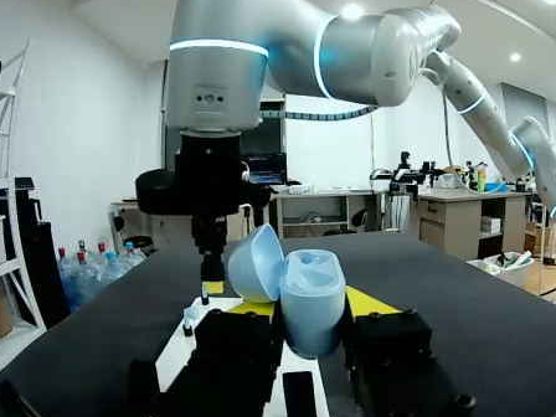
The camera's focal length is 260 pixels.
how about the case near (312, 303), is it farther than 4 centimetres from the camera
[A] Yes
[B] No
[A]
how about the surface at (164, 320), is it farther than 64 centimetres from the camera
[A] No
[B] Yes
[A]
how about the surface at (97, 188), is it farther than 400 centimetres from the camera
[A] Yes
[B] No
[B]
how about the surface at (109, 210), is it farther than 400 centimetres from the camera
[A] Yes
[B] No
[B]
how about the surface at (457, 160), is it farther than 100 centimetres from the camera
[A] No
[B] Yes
[B]
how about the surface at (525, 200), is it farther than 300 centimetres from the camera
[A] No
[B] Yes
[A]
